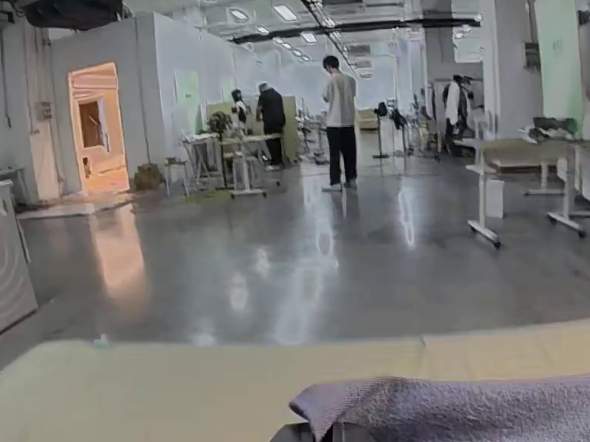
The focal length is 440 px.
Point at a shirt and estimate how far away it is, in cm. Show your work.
Position in the image: (338, 95)
Edge pixels: (339, 71), (339, 127)
Size in pixels = 127 − 71 = 56 px
Actual size ≈ 65.9 cm
Depth = focal length × actual size ÷ size in pixels = 440 × 65.9 ÷ 56 = 517.8 cm
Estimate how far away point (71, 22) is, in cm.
570.3
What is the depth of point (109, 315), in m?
2.306
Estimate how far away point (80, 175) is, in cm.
662.8
